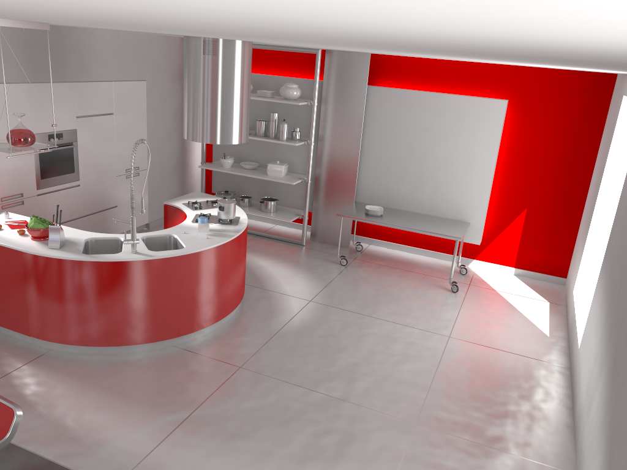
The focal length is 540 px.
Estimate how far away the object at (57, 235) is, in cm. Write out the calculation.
Edges: (56, 225), (56, 249)
Physical span ~ 19.0 cm
Span in the image = 249 - 225 = 24 px
Depth = focal length * physical span / span in the image = 540 * 19.0 / 24 = 427.5 cm
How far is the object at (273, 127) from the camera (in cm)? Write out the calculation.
Edges: (273, 112), (272, 138)
Physical span ~ 34.0 cm
Span in the image = sqrt((273 - 272)**2 + (138 - 112)**2) = 26 px
Depth = focal length * physical span / span in the image = 540 * 34.0 / 26 = 706.2 cm
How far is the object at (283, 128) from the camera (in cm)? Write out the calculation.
Edges: (284, 118), (283, 141)
Physical span ~ 29.3 cm
Span in the image = sqrt((284 - 283)**2 + (141 - 118)**2) = 23 px
Depth = focal length * physical span / span in the image = 540 * 29.3 / 23 = 687.9 cm
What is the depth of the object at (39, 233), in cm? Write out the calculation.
Edges: (27, 230), (49, 230)
Physical span ~ 18.6 cm
Span in the image = 49 - 27 = 22 px
Depth = focal length * physical span / span in the image = 540 * 18.6 / 22 = 456.5 cm
